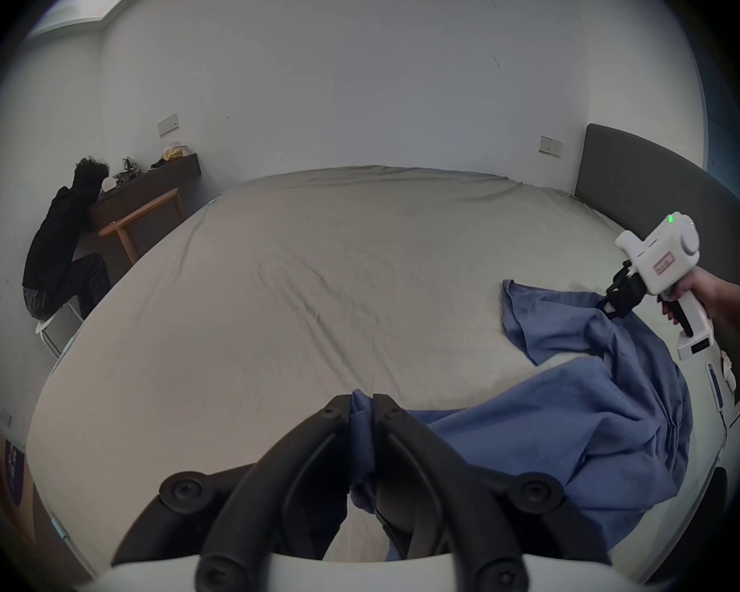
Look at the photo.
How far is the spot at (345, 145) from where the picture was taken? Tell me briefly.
Its depth is about 39.0 in.

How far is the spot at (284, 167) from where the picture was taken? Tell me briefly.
Its depth is about 41.3 in.

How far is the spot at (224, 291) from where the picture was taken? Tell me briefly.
Its depth is about 13.7 in.

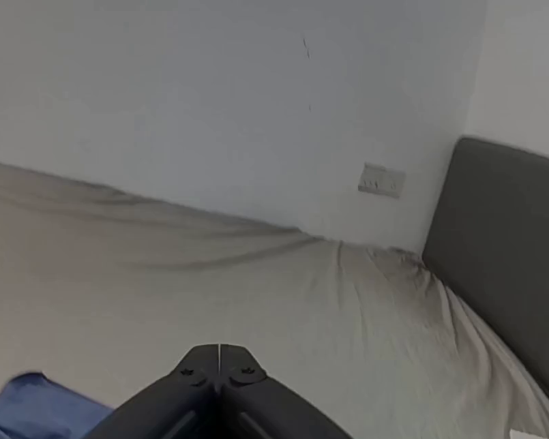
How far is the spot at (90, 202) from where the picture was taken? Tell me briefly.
Its depth is about 46.3 in.

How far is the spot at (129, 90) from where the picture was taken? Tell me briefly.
Its depth is about 49.0 in.

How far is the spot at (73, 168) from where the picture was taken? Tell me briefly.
Its depth is about 51.8 in.

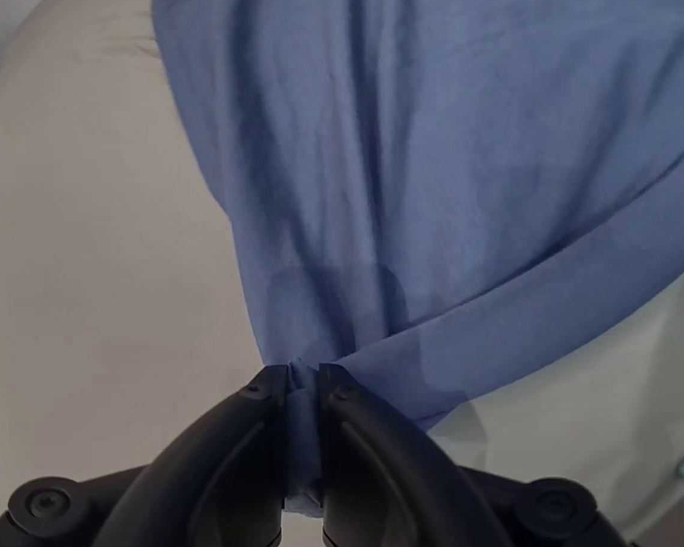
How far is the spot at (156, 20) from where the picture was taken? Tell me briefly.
Its depth is about 9.7 in.

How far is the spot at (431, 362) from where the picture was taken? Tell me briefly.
Its depth is about 5.1 in.

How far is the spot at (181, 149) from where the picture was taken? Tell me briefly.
Its depth is about 7.5 in.

